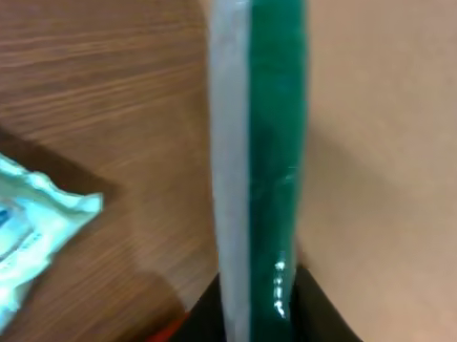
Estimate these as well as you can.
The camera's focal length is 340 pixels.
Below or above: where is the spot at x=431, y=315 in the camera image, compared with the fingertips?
below
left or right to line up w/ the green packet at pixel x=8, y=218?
left
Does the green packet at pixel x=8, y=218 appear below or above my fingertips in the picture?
above
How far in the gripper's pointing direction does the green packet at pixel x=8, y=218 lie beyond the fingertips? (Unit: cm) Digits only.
4.0
